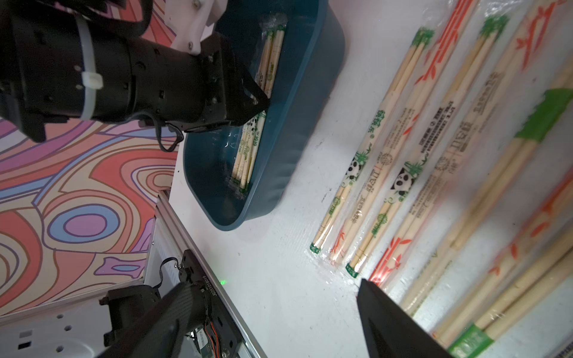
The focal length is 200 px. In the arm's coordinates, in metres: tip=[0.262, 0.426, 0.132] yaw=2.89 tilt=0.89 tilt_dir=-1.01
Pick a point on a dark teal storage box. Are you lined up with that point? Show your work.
Dark teal storage box: pixel (313, 45)
Going straight down, the gripper lands at: (364, 250)
Error right in the image ≈ -0.011 m
Error up in the image ≈ 0.153 m
Image right, in the arm's axes = (cos(yaw), sin(yaw)) = (cos(2.89), sin(2.89)) = (-0.969, 0.249)
Image up, in the arm's axes = (-sin(yaw), cos(yaw)) = (-0.249, -0.969)
Move = error right × image right + error up × image up = -0.011 × (-0.969, 0.249) + 0.153 × (-0.249, -0.969) = (-0.027, -0.151) m
New position = tip + move = (0.262, 0.426) + (-0.027, -0.151) = (0.235, 0.275) m
Distance to move = √((-0.027)² + (-0.151)²) = 0.153 m
Lined up (within 0.02 m)? 0.153 ≥ 0.02, so no
